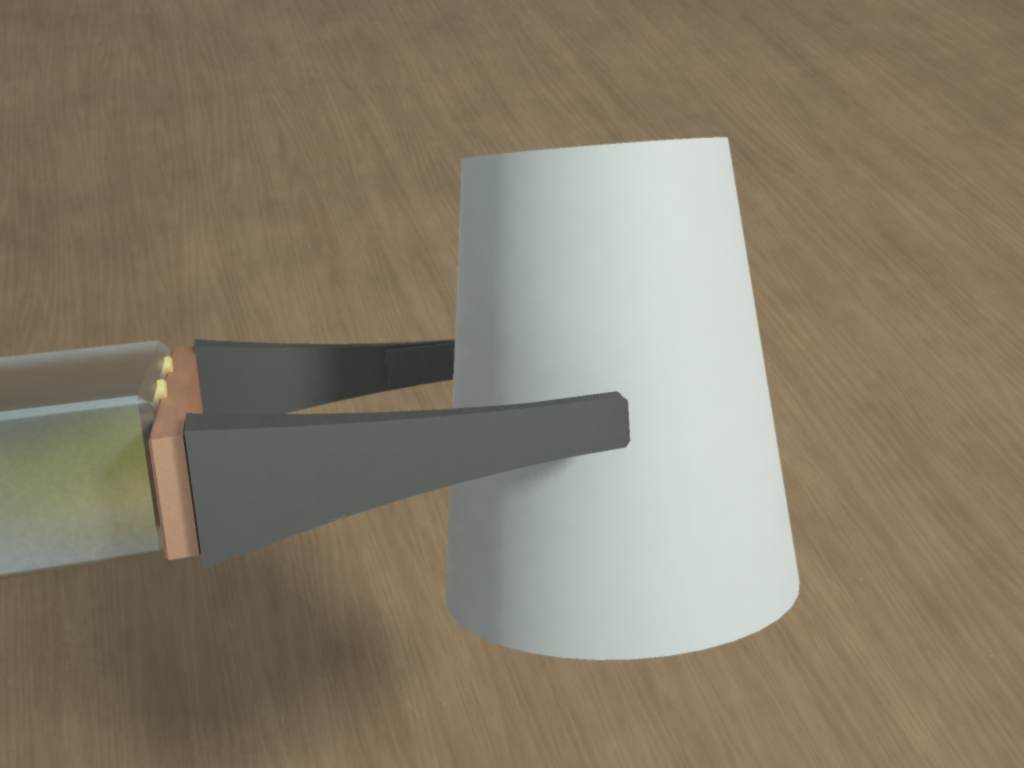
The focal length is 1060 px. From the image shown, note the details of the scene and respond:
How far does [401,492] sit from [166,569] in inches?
12.35

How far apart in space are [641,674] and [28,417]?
30.0 centimetres

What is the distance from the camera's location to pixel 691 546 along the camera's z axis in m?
0.22

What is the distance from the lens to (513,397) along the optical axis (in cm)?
22.8

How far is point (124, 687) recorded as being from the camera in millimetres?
425

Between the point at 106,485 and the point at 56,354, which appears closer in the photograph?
the point at 106,485

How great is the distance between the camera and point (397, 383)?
288 mm

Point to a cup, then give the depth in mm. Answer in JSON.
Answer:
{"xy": [688, 365], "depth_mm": 222}

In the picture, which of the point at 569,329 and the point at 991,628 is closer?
the point at 569,329

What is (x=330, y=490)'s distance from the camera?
18.5 centimetres

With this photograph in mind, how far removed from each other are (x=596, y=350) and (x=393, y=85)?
2.057 ft

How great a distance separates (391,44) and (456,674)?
0.58 meters

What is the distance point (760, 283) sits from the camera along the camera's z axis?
2.014 ft

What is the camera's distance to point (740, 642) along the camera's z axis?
0.44 m

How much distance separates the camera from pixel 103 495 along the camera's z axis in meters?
0.19

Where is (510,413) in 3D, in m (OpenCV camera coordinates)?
(0.000, 0.005, 0.197)

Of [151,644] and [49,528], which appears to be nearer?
[49,528]

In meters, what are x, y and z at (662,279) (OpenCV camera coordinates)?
(0.031, -0.022, 0.220)
